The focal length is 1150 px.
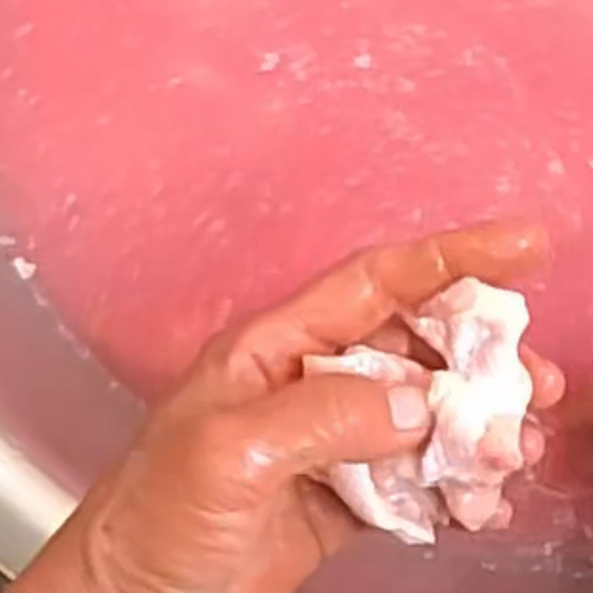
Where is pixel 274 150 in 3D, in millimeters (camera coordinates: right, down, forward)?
(-7, -50, 411)

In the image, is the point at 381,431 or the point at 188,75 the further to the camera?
the point at 188,75

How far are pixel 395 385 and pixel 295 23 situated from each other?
0.161 meters

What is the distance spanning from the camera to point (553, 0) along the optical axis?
1.292 ft

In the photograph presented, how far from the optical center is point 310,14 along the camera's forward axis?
1.337ft

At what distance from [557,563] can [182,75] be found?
8.52 inches

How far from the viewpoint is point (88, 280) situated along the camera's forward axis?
0.423 m

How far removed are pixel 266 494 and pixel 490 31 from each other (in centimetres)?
19.6

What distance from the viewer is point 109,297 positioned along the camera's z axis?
42.2 cm

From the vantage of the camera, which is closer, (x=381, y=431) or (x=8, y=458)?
(x=381, y=431)

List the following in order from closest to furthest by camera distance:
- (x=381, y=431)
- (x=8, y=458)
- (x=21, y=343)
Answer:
(x=381, y=431) → (x=8, y=458) → (x=21, y=343)

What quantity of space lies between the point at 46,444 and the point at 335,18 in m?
0.173

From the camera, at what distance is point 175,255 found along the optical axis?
16.44 inches

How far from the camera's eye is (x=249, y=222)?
0.413m

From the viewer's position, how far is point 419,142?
0.402 metres

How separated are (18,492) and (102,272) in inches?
3.97

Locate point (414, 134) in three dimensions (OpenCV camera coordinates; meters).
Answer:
(0.041, -0.055, 0.402)

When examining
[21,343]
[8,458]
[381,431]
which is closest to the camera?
[381,431]

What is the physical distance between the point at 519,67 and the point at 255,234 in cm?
10.8

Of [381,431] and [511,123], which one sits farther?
[511,123]

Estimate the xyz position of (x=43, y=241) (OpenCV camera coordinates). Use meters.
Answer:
(-0.089, -0.018, 0.425)

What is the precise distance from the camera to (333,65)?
406 millimetres

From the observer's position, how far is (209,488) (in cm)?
27.5
